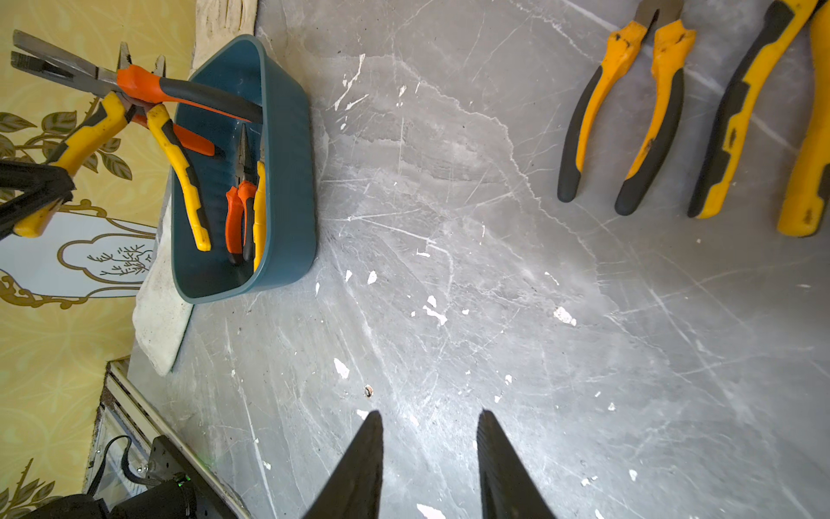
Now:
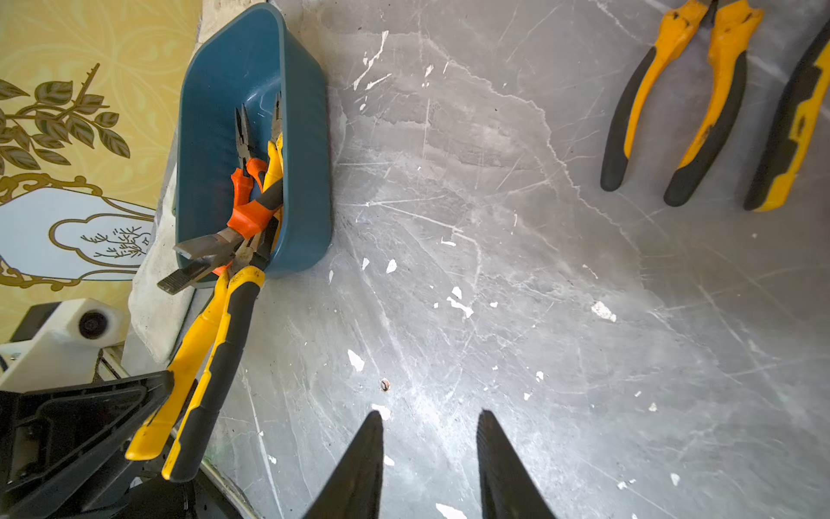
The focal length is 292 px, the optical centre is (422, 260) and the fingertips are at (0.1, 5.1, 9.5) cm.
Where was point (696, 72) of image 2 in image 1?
[642, 88]
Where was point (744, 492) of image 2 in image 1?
[695, 486]
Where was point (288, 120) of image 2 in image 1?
[270, 142]
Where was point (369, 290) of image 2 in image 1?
[352, 301]
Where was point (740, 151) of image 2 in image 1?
[684, 161]
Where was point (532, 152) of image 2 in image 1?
[497, 166]
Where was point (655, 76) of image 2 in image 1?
[603, 93]
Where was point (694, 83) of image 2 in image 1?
[641, 98]
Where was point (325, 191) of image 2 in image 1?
[310, 207]
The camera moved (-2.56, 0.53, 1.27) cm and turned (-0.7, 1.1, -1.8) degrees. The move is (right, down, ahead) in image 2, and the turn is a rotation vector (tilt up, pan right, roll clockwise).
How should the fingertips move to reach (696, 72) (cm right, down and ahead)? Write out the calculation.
Match in image 1: (642, 88)
Lens distortion: small
Without the rotation = (642, 88) rotated by (0.7, -1.1, 1.8) degrees = (640, 93)
Disparity in x = 640 - 696 = -56 px
Pixels from centre = 640 - 422 = 218 px
Depth = (focal length * move right - pixels from centre * move ahead) / disparity = (292 * (-2.56) - 218 * 1.27) / (-56) = (-747.52 - 276.86) / (-56) = -1024.38 / (-56) = 18.3 cm
Right of the camera ~ 17.2 cm
Down from the camera ~ -11.1 cm
Offset = (right, down, depth) - fingertips = (17.2, -11.1, 18.3) - (0.1, 5.1, 9.5) = (17.1, -16.2, 8.8) cm
Between the fingers? no
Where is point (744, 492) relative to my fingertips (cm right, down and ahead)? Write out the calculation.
Match in image 1: (695, 486)
Lens distortion: small
Without the rotation = (695, 486) rotated by (0.7, -1.1, 1.8) degrees = (675, 485)
Disparity in x = 675 - 744 = -69 px
Pixels from centre = 675 - 422 = 253 px
Depth = (focal length * move right - pixels from centre * move ahead) / disparity = (292 * (-2.56) - 253 * 1.27) / (-69) = (-747.52 - 321.31) / (-69) = -1068.83 / (-69) = 15.5 cm
Right of the camera ~ 17.1 cm
Down from the camera ~ 11.5 cm
Offset = (right, down, depth) - fingertips = (17.1, 11.5, 15.5) - (0.1, 5.1, 9.5) = (17.0, 6.4, 6.0) cm
Between the fingers? no
